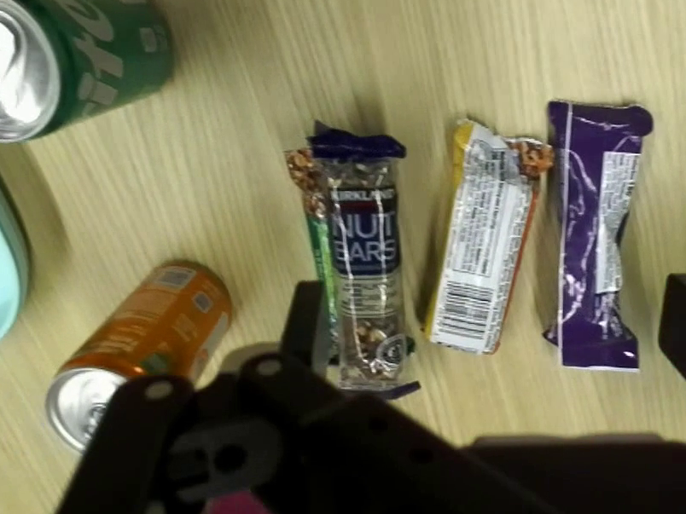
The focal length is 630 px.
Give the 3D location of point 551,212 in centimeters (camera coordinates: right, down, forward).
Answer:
(10.9, -2.3, 32.1)

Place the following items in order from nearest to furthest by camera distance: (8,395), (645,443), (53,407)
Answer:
1. (645,443)
2. (53,407)
3. (8,395)

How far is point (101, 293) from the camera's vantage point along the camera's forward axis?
0.39 meters

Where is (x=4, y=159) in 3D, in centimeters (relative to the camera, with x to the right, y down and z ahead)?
(-18.8, -5.4, 35.8)

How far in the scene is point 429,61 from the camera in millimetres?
301

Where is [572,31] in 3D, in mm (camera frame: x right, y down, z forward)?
(108, -106, 286)

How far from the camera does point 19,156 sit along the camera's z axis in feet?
1.17

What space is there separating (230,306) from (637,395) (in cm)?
24.4

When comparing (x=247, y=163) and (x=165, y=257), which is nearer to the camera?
(x=247, y=163)

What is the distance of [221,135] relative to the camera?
0.33m

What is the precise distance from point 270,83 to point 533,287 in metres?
0.18

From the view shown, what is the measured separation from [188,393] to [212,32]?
0.799 ft

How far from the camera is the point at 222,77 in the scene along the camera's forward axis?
0.32m

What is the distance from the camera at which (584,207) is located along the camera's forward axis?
11.86 inches

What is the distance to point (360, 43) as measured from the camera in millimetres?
302

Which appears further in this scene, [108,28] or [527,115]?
[527,115]

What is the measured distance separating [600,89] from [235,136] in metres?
0.18

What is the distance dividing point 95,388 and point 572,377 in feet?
0.84

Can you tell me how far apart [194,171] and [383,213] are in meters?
0.11

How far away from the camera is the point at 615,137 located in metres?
0.29

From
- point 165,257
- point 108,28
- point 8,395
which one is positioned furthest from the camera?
point 8,395

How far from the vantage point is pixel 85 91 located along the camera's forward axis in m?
0.24
